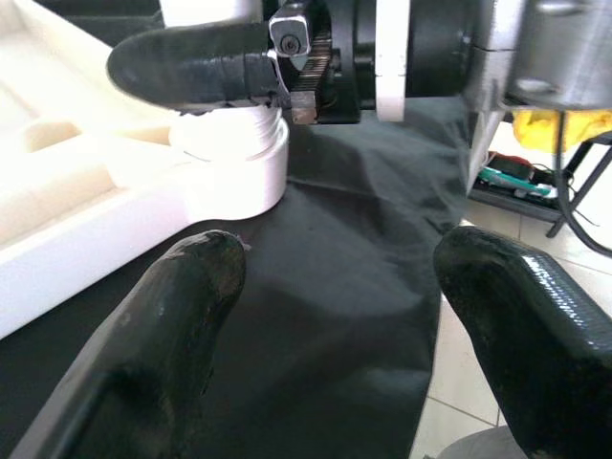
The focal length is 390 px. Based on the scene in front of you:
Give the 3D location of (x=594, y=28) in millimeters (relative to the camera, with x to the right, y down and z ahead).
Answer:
(69, -49, 93)

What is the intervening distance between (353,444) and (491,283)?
8.5 centimetres

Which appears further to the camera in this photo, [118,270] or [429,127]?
[429,127]

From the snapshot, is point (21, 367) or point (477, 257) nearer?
point (477, 257)

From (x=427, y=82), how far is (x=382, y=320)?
0.093 metres

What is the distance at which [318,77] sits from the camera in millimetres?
124

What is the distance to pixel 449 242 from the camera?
94 millimetres

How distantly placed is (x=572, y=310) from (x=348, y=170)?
0.551ft

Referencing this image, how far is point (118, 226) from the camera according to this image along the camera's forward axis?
162 millimetres

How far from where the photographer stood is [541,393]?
62 millimetres

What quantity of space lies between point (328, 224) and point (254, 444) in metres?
0.104

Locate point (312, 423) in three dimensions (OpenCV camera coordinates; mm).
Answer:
(0, 67, 133)

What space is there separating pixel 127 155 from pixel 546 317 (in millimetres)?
186

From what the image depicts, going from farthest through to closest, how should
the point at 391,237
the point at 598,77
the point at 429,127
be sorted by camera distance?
the point at 429,127
the point at 391,237
the point at 598,77

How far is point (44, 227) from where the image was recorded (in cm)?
18.0

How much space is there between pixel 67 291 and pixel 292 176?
12.2 cm

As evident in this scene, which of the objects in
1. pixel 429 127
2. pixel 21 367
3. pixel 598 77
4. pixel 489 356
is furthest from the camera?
pixel 429 127

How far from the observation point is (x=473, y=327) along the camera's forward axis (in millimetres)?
81

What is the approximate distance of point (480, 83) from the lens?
12.2 cm

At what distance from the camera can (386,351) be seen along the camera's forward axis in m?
0.151

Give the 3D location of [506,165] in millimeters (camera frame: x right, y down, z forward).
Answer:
(481, -160, 951)

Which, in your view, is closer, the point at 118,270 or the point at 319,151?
the point at 118,270

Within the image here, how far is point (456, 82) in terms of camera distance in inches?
4.99
